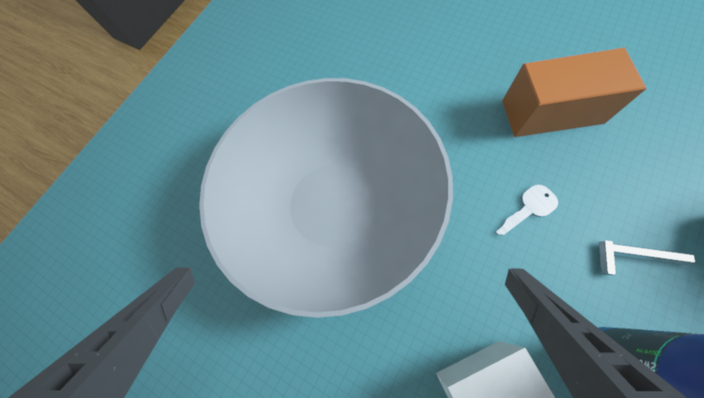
gap fingertips the key at (532, 206) (centimetres) ... 20.6
gap fingertips the block at (571, 92) (centimetres) ... 23.1
side shift to align with the bottle at (667, 356) (centimetres) ... right: 15.3
Image vertical correction to aim the jaws at the bottle at (667, 356) ... down
in-plane offset from the gripper's centerline to the block at (495, 375) (centimetres) ... right: 8.4; down: 9.9
